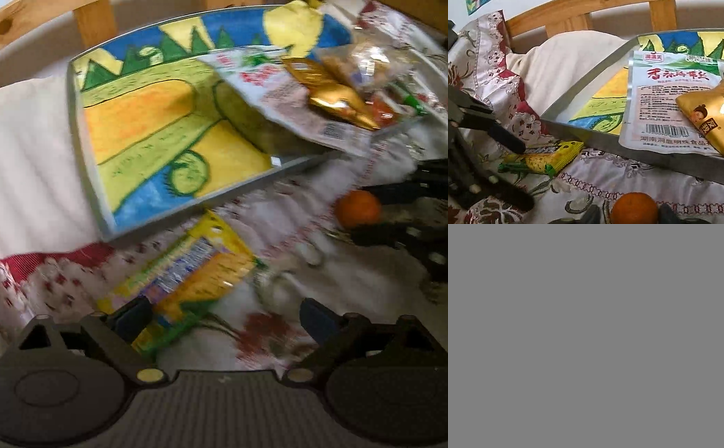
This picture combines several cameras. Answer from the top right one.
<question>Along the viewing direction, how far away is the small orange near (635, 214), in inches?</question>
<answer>around 5.0 in</answer>
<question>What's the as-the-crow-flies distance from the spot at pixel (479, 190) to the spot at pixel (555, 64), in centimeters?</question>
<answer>around 31.4 cm</answer>
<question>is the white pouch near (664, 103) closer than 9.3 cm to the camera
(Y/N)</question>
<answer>N</answer>
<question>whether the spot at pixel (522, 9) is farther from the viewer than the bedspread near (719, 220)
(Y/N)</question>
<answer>Y</answer>
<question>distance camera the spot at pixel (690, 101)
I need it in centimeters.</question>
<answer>around 15.8 cm</answer>
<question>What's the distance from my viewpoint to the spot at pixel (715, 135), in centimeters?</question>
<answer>around 13.1 cm</answer>
